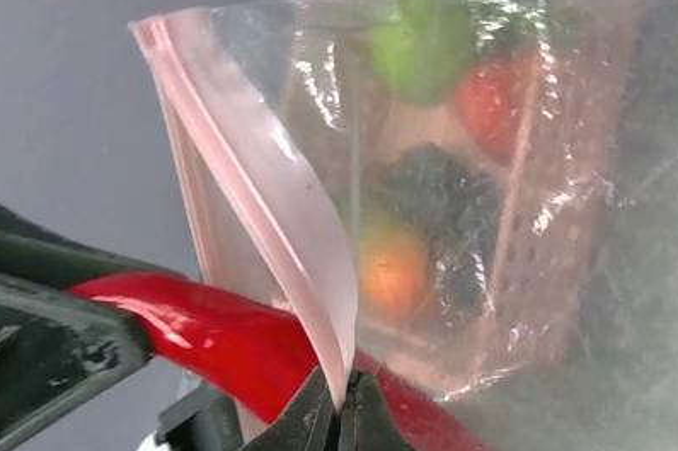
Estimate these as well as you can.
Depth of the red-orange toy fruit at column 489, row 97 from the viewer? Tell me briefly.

37.6 cm, roughly.

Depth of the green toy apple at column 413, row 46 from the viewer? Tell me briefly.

34.9 cm, roughly.

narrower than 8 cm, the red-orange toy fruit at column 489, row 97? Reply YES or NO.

YES

